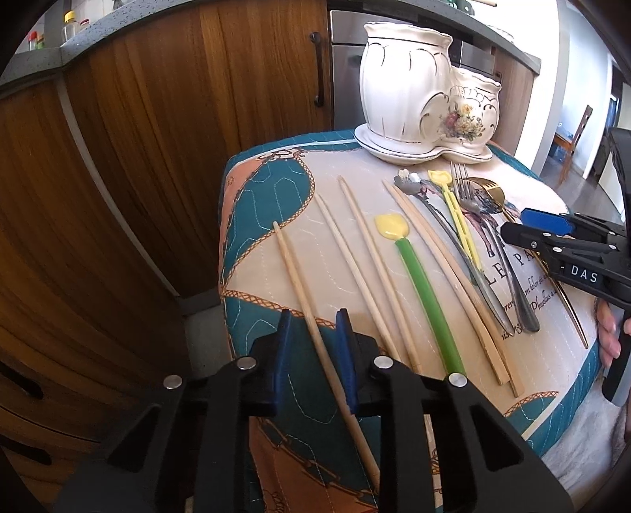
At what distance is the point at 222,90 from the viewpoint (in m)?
0.31

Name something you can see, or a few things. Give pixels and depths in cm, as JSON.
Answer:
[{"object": "green spoon", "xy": [418, 284], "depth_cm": 14.0}, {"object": "cloth", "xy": [260, 205], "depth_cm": 19.3}]

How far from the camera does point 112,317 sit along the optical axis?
26.9cm

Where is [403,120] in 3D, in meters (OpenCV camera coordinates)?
(0.083, -0.126, 0.185)

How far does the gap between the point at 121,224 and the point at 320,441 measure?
502mm

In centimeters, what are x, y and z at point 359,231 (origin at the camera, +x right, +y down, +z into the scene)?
(3.4, -2.0, 17.4)

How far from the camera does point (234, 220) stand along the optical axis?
0.19 meters

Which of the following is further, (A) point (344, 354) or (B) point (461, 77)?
(B) point (461, 77)

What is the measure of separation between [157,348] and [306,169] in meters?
0.42

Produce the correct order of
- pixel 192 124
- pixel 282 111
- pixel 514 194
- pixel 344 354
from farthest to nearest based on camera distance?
pixel 282 111, pixel 192 124, pixel 514 194, pixel 344 354

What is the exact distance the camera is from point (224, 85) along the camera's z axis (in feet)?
1.00

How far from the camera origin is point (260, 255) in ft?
0.53

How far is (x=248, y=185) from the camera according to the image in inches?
8.48

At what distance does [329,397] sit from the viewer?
10.2 cm

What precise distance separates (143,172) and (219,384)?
440 mm

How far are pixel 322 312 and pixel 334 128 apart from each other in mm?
435

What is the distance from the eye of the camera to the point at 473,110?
0.567 ft

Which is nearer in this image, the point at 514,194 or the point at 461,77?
the point at 461,77
